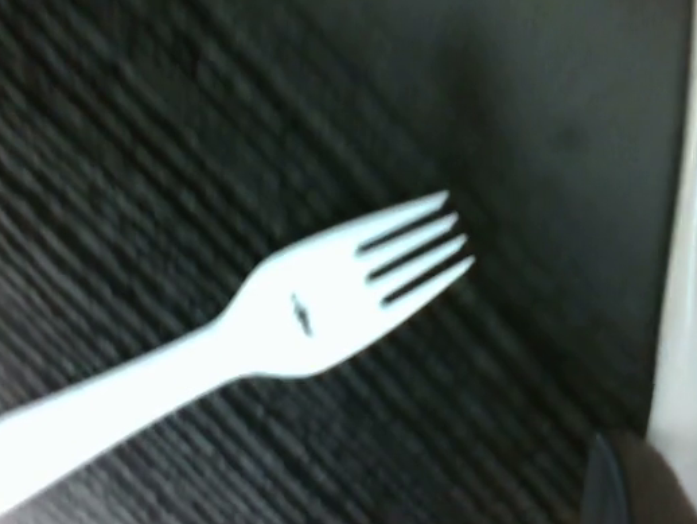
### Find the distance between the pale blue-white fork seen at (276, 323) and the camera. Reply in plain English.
The pale blue-white fork seen at (276, 323) appears at a camera distance of 7.0 in.

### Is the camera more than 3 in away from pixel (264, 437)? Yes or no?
yes

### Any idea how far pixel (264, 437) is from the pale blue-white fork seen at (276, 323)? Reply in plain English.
Measured in 3D, the distance from pixel (264, 437) to the pale blue-white fork seen at (276, 323) is 1.2 in.

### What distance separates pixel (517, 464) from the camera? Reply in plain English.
Pixel (517, 464) is at a depth of 7.6 in.

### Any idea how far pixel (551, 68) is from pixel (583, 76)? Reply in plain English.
distance from pixel (551, 68) to pixel (583, 76) is roughly 0.3 in

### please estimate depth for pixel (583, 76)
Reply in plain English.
Pixel (583, 76) appears at a camera distance of 7.2 in.

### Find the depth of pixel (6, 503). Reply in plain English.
Relative to the camera, pixel (6, 503) sits at a depth of 7.3 in.

